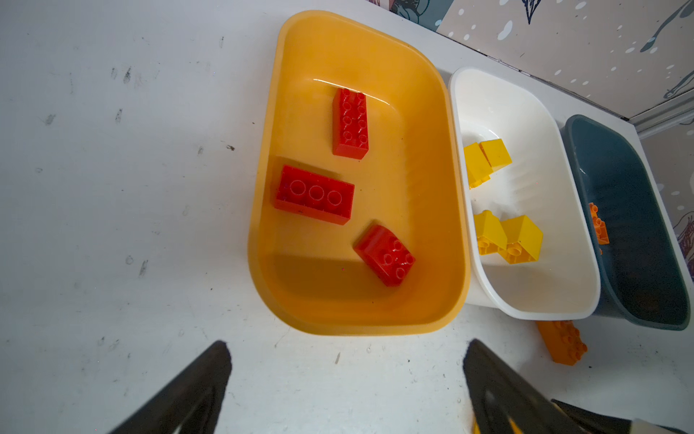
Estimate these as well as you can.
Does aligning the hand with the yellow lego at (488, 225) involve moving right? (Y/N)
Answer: Y
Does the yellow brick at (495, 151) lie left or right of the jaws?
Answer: right
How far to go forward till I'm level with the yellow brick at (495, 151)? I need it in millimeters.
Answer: 226 millimeters
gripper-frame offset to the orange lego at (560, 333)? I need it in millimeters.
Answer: right: 237 millimeters, down: 144 millimeters, forward: 120 millimeters
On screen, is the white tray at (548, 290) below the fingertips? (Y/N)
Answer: N
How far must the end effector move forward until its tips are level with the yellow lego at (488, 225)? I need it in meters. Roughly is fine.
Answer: 0.16 meters
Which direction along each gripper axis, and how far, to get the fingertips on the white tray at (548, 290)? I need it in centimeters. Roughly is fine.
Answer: right: 23 centimeters, down: 11 centimeters, forward: 14 centimeters
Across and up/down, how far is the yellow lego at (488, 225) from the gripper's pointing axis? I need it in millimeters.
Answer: right: 148 millimeters, down: 37 millimeters
